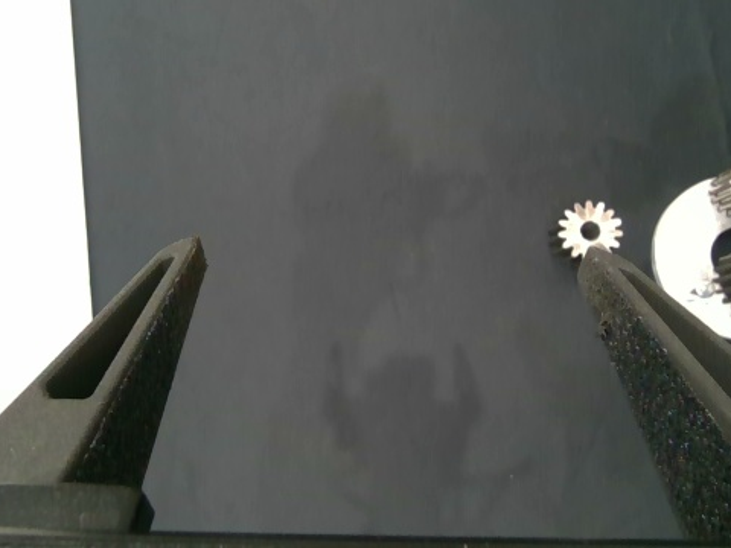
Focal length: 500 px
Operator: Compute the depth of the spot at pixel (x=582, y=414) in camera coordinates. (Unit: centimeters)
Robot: ~41.9 centimeters
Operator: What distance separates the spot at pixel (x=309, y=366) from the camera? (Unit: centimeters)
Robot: ~44.1 centimeters
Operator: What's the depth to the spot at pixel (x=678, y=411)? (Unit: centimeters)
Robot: ~8.8 centimeters
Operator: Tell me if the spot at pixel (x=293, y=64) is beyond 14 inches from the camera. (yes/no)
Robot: yes
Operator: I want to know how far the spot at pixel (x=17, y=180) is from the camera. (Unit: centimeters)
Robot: ~48.3 centimeters
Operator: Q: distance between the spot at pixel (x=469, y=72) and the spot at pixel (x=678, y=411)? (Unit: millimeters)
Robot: ~432 millimeters
